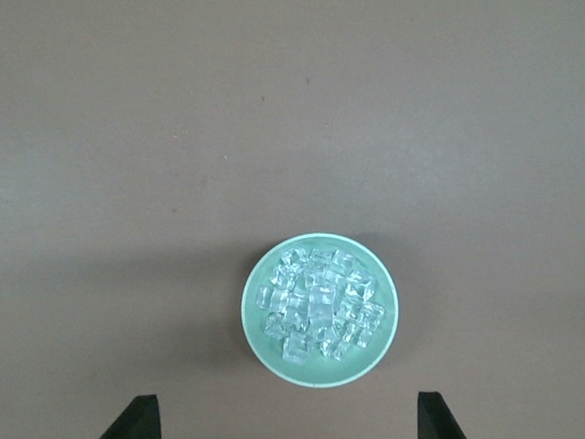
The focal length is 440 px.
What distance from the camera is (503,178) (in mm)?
407

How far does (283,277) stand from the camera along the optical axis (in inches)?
15.75

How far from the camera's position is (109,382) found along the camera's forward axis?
44.1 centimetres

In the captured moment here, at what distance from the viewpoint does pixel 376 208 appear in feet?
1.368

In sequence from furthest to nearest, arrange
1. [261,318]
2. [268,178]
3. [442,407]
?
[268,178]
[261,318]
[442,407]

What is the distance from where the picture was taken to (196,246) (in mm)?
431

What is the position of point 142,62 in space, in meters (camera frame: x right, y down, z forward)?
(-0.141, -0.147, 0.429)

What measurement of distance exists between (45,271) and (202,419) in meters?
0.213

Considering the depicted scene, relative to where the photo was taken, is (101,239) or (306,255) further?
(101,239)

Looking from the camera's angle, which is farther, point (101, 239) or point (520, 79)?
point (101, 239)

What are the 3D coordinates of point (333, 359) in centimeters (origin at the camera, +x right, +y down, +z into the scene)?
(3.8, 12.7, 39.3)

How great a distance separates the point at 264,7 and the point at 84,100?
19.2 centimetres

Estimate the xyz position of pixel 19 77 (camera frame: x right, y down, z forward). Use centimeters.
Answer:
(-25.9, -13.4, 43.8)

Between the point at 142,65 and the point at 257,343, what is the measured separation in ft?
0.921

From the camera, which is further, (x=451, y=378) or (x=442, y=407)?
(x=451, y=378)

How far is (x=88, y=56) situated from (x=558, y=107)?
0.445m

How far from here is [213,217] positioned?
428mm

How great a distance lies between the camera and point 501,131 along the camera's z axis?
1.332 feet

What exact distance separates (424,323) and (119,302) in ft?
0.986

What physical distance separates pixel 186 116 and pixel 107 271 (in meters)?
0.170

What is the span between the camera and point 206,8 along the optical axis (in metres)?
0.423

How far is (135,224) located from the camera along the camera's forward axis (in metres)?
0.434

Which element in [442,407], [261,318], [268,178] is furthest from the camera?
[268,178]
